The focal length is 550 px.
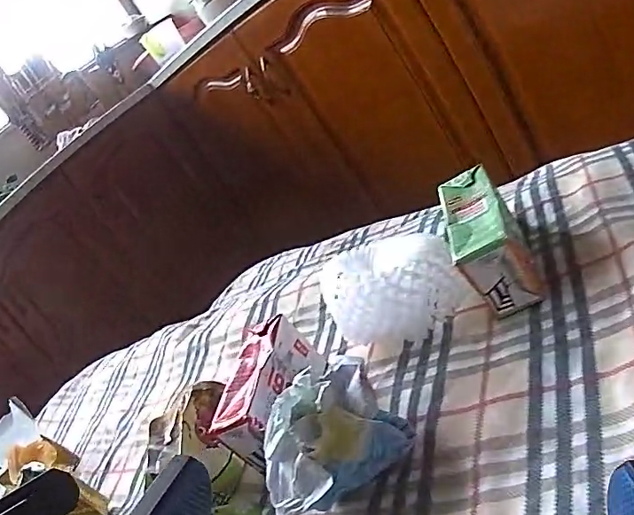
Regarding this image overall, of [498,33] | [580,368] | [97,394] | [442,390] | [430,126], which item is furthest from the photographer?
[430,126]

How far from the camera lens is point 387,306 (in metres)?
0.29

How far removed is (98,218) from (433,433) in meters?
1.32

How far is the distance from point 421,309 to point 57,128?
167.3cm

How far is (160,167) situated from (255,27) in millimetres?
544

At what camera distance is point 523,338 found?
0.840 feet

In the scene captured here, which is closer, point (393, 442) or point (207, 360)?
point (393, 442)

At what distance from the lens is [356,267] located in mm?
321

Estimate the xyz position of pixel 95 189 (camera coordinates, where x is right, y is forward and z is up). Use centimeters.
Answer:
(-59.8, 138.0, 19.0)

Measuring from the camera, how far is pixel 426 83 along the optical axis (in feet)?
3.12

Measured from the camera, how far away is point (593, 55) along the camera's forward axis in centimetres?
71.2

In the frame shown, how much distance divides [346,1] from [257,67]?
0.32 m

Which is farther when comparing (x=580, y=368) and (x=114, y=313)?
(x=114, y=313)

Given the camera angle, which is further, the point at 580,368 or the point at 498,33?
the point at 498,33

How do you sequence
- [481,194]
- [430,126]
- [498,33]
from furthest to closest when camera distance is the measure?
[430,126] > [498,33] > [481,194]

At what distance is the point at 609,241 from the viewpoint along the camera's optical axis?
0.855 feet

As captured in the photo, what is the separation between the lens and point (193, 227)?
153.3 centimetres

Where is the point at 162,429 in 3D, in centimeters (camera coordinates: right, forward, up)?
(-10.5, 34.0, -11.0)

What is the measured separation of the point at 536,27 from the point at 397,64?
28.2 centimetres

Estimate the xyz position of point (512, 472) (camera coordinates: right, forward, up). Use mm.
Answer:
(77, 196, -86)

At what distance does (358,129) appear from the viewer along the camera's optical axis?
112.7cm

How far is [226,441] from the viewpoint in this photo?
0.926 ft

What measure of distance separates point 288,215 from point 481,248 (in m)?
1.24
